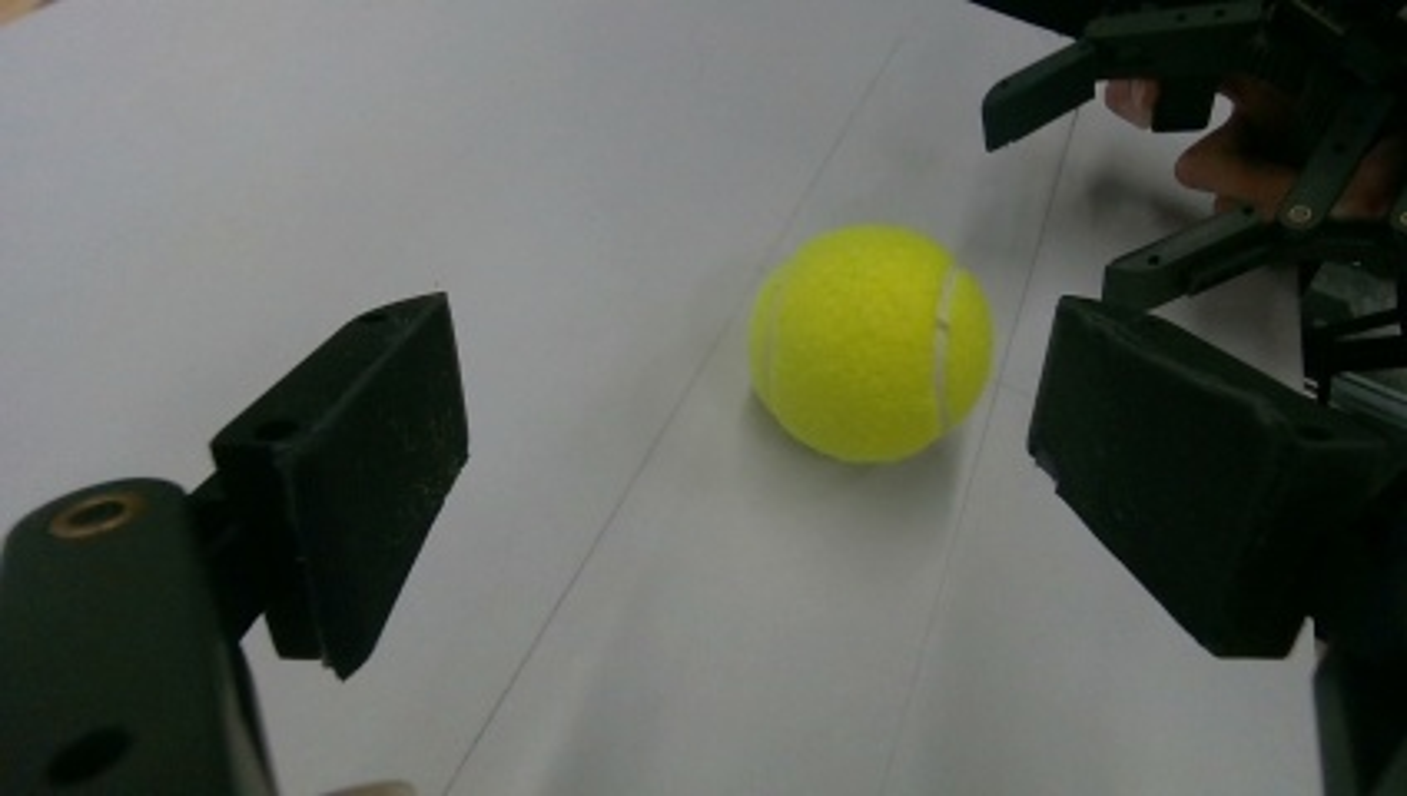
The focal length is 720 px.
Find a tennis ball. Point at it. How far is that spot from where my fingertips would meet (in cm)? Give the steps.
Where the fingertips would meet: at (734, 367), depth ≈ 10.8 cm
Tennis ball: at (871, 316), depth ≈ 17.5 cm
Forward = object depth − fingertip depth = 17.5 − 10.8 = 6.7 cm
Right of the fingertips ≈ 3.6 cm
Down from the fingertips ≈ -1.5 cm
Distance = √(forward² + right² + down²) = √(6.7² + 3.6² + (-1.5)²) = 7.8 cm
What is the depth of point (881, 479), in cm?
22.3
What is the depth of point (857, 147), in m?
0.312
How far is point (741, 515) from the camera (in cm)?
20.8
